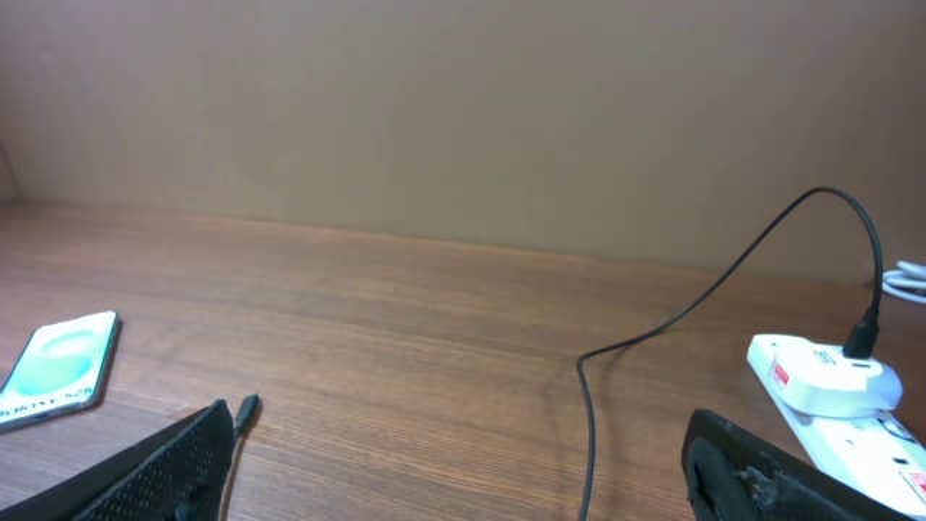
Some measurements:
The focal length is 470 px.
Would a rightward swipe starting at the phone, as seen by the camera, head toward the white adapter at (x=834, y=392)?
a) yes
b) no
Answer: a
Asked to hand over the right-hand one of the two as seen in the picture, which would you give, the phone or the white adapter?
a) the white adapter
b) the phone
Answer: a
